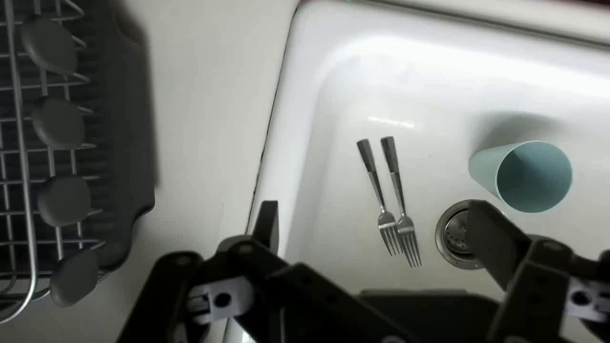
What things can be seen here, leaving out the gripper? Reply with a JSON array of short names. ["sink", "fork", "fork", "cup", "drain", "dish rack", "countertop"]
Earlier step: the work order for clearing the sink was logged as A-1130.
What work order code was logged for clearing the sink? The work order code was A-1130.
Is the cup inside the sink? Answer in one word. Yes
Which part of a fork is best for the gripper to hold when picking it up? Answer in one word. Handle
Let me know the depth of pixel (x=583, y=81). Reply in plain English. 13.6 inches or so.
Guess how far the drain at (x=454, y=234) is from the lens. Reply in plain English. That's 22.4 inches.
